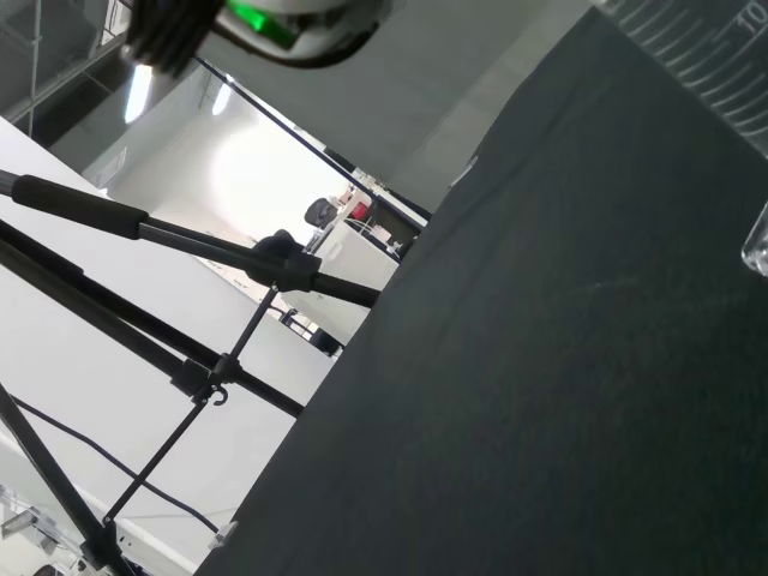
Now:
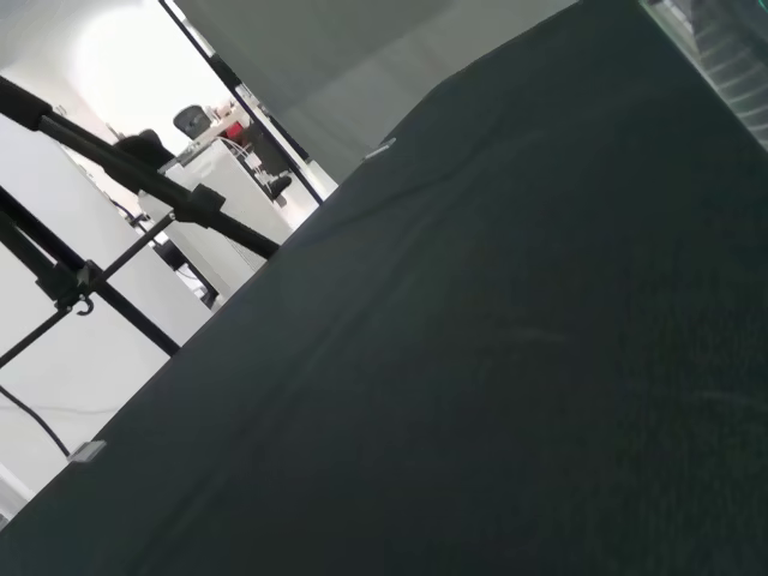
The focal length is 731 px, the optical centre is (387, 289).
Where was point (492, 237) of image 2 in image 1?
[563, 204]
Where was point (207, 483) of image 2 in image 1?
[309, 539]
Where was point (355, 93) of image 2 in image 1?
[455, 139]
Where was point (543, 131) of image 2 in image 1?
[608, 85]
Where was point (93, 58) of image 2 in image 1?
[225, 182]
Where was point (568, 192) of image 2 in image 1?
[635, 129]
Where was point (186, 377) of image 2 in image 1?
[302, 439]
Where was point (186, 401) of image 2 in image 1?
[301, 462]
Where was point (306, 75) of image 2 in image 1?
[404, 136]
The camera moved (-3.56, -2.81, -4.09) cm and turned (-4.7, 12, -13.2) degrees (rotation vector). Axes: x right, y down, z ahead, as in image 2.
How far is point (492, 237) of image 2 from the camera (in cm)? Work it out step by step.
Same point in image 1: (563, 204)
Lens distortion: small
With the camera's turn undone = (563, 204) rotated by (4.7, -12, 13.2) degrees = (430, 171)
Shift in y = 171 - 237 = -66 px
Pixels from centre = 171 - 289 = -118 px
Depth = (focal length * move down - pixels from centre * move ahead) / shift = (731 * (-2.81) - (-118) * (-4.09)) / (-66) = (-2054.11 - 482.62) / (-66) = -2536.73 / (-66) = 38.4 cm
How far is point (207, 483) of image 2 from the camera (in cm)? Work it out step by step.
Same point in image 1: (309, 539)
Lens distortion: small
With the camera's turn undone = (309, 539) rotated by (4.7, -12, 13.2) degrees = (102, 443)
Shift in x = 102 - 207 = -105 px
Pixels from centre = 102 - 387 = -285 px
Depth = (focal length * move right - pixels from centre * move ahead) / shift = (731 * (-3.56) - (-285) * (-4.09)) / (-105) = (-2602.36 - 1165.65) / (-105) = -3768.01 / (-105) = 35.9 cm
